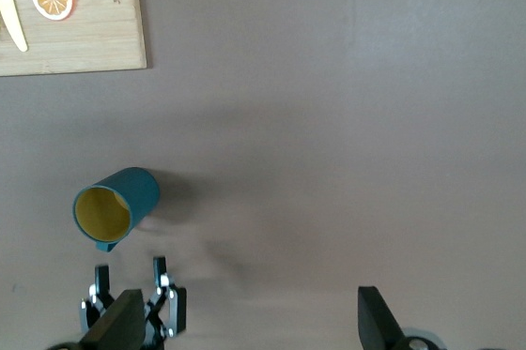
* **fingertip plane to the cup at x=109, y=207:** 35.9 centimetres.
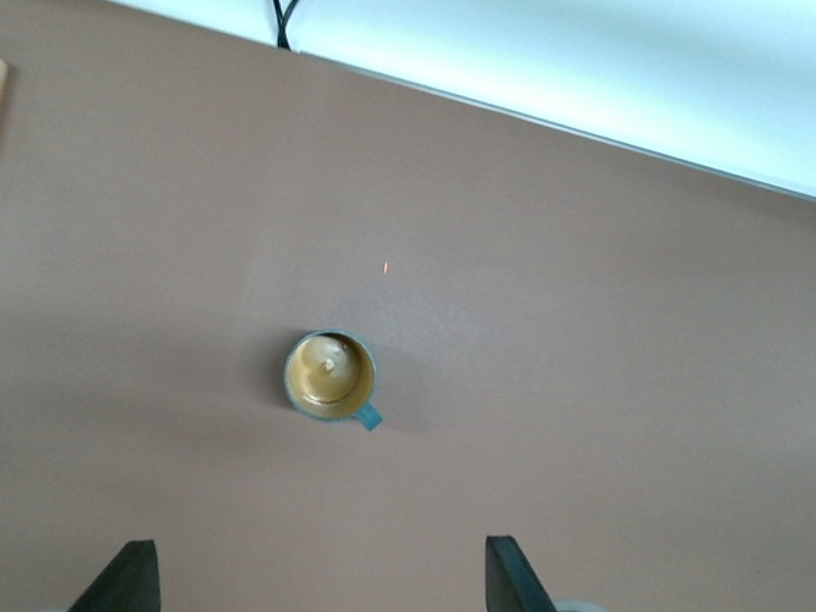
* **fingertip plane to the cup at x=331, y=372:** 41.8 centimetres.
